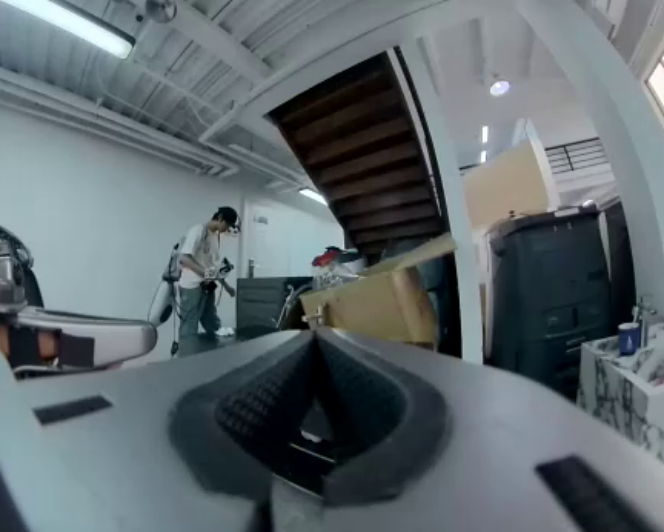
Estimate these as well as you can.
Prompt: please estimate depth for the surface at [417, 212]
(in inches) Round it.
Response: 108 in.

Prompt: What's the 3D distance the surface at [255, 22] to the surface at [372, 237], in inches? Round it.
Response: 114 in.

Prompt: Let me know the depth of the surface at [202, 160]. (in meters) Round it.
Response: 2.36 m.

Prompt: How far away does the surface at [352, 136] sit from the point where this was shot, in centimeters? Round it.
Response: 211 cm.

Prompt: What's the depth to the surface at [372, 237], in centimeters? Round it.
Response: 333 cm.

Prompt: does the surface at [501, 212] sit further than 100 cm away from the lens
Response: Yes.

